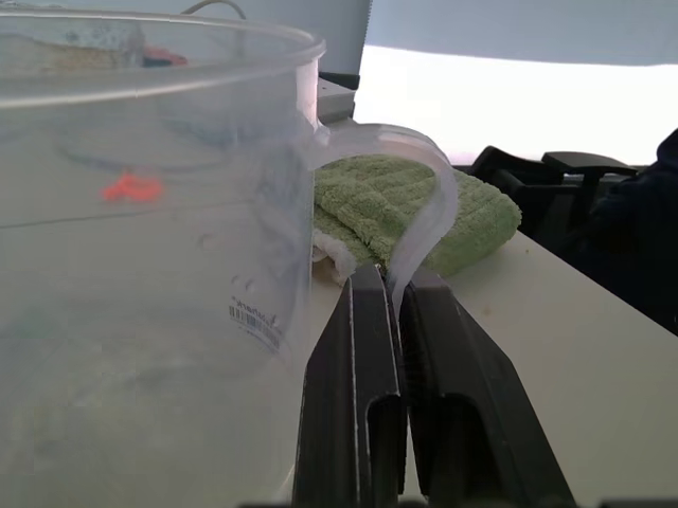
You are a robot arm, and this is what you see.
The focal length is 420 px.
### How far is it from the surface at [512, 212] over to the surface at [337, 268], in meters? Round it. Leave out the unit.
0.13

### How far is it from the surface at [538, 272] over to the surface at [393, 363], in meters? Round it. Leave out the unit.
0.25

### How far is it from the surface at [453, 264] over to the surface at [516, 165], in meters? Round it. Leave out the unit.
0.57

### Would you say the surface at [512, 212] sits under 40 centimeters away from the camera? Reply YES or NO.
YES

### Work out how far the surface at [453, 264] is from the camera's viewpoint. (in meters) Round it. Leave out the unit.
0.25

